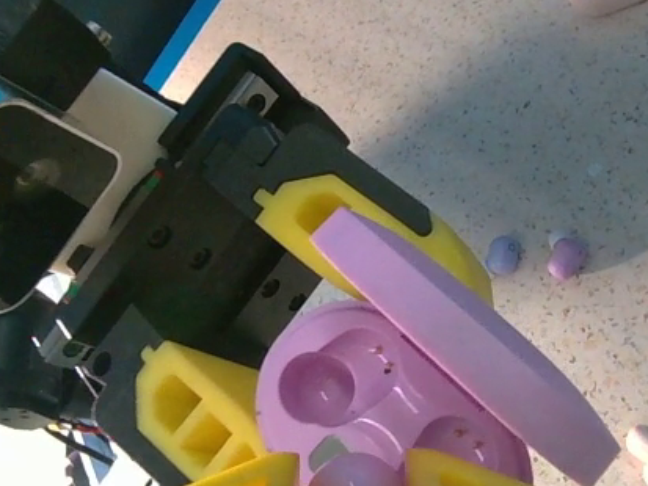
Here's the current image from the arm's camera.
Which is nearer in depth, pixel column 349, row 185 or pixel column 18, row 322?
Answer: pixel column 349, row 185
Give an estimate of the distance between pixel column 262, row 308 and pixel column 538, row 369. Round it. Write numbers in words.
Answer: ten centimetres
From where this photo was taken, how far away is pixel column 218, row 188? Round it. Write numbers in words.
Answer: fourteen centimetres
Report the depth value at pixel column 149, row 398. Round it. Write numbers in words.
Answer: fourteen centimetres
From where this photo was taken, how far away is pixel column 538, row 369? Round it. Write numbers in words.
Answer: nine centimetres
Would pixel column 262, row 308 be more than 28 centimetres from the camera in this shot? True or false?
Answer: false
What's the distance to pixel column 69, row 391 from the camera position? Round it. Write numbers in words.
Answer: forty-four centimetres
Not the pixel distance, the real one: how far is pixel column 69, row 391 from pixel column 18, row 322? Round it. Write numbers in words.
Answer: six centimetres
